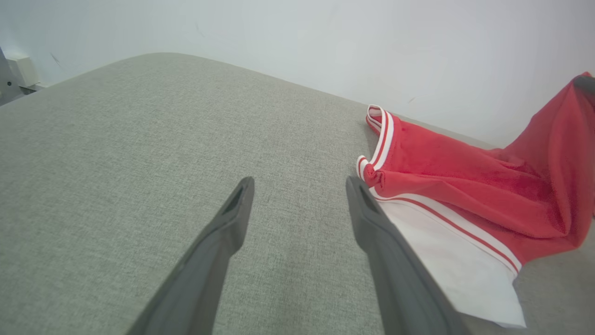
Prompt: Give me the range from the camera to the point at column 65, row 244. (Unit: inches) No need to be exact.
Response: 5

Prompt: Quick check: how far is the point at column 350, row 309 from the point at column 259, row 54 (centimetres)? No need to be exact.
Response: 60

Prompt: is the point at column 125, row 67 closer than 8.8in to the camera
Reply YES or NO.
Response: NO

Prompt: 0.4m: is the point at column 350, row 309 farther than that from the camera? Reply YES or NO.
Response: NO

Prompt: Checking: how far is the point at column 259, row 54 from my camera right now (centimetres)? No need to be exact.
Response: 57

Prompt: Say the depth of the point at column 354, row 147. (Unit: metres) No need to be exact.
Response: 0.28

